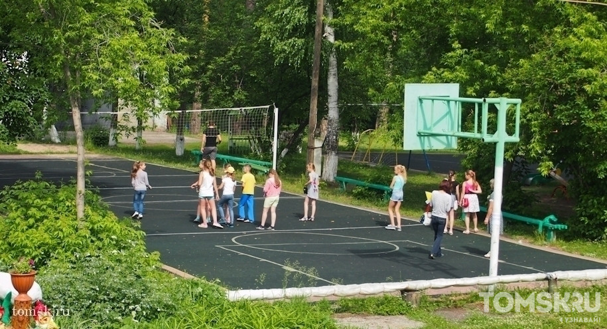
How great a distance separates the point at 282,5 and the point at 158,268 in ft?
63.0

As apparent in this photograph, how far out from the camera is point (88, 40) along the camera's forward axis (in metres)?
14.8

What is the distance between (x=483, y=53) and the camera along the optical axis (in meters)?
23.5

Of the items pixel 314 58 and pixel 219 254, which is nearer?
pixel 219 254

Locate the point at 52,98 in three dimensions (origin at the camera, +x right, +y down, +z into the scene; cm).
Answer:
(-492, -129, 1634)

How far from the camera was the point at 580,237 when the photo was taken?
2045cm

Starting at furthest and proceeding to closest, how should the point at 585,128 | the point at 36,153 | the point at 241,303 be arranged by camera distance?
the point at 36,153, the point at 585,128, the point at 241,303

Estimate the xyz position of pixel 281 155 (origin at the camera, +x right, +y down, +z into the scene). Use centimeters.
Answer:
(-91, -39, 3462)

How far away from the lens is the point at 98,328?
965 cm

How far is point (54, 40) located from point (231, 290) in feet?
17.6

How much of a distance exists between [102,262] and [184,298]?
1.30 metres

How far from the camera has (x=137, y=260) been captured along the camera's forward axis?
40.0 ft

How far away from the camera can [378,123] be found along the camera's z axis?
43.6 meters

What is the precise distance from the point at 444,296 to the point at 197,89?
2766 cm

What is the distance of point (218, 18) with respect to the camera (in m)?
39.6

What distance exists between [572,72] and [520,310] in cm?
867

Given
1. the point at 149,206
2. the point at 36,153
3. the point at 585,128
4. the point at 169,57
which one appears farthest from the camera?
the point at 36,153

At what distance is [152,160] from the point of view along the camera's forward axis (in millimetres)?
37500

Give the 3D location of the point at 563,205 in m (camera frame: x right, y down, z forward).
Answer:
(8.70, 1.38, 27.94)

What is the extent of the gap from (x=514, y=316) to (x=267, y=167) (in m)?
19.5

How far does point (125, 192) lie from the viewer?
86.5ft

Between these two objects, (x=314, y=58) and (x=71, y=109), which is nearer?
(x=71, y=109)

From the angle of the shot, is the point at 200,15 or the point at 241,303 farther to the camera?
the point at 200,15
